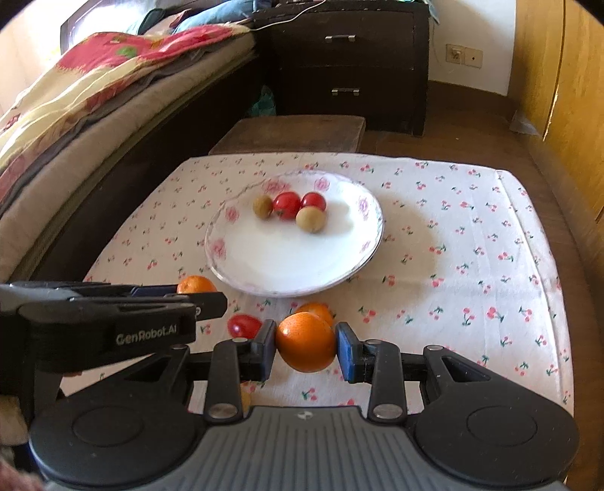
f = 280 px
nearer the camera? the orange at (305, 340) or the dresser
The orange.

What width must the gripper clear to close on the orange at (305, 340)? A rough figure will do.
About 3 centimetres.

